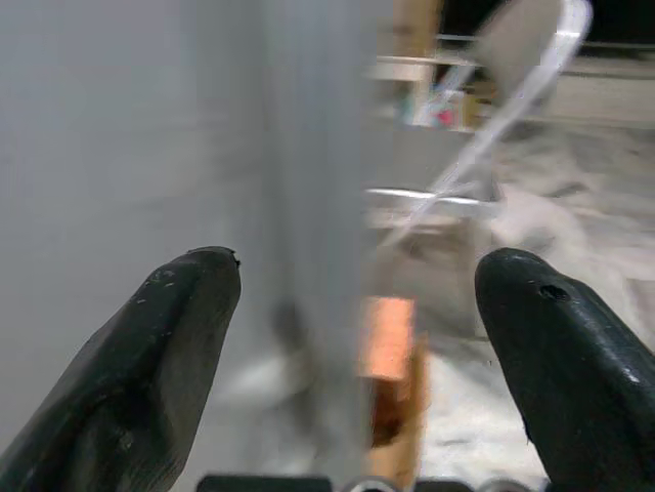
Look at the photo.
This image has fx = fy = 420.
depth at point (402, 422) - 33.1 inches
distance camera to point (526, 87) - 26.9 inches
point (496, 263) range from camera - 3.9 inches
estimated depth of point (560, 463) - 2.8 inches
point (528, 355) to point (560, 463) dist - 0.7 inches
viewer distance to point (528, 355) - 3.1 inches
